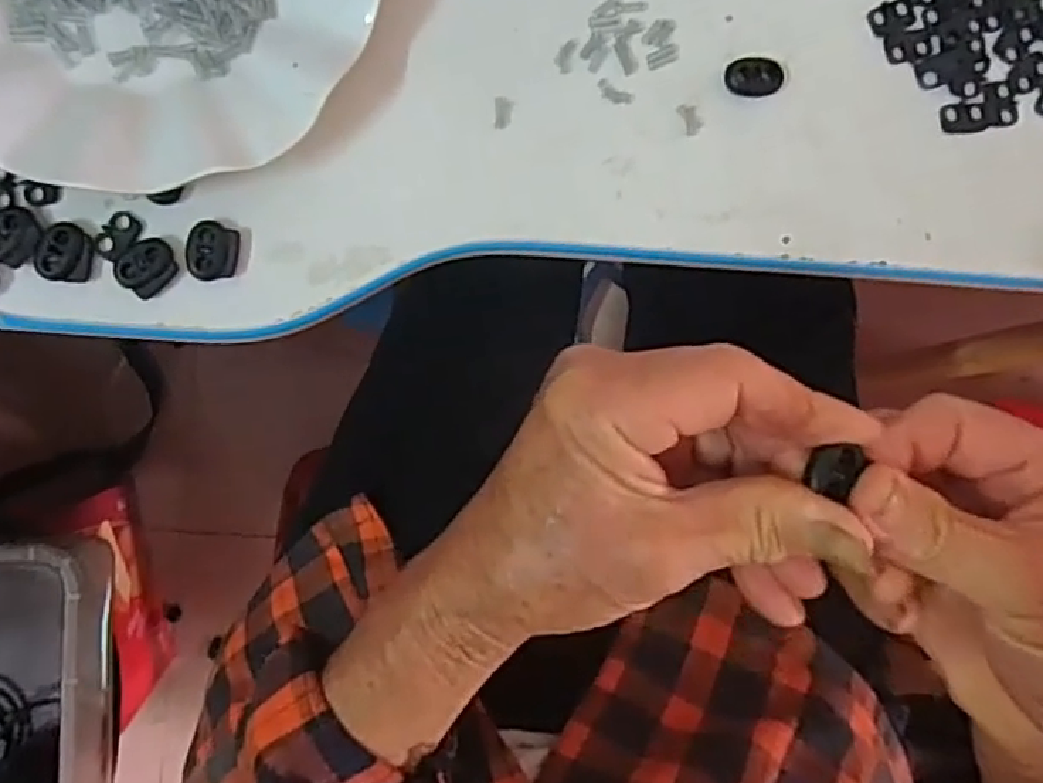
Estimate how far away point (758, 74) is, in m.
0.317
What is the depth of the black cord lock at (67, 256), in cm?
30.3
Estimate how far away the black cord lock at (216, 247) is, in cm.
30.3
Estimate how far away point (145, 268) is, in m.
0.302
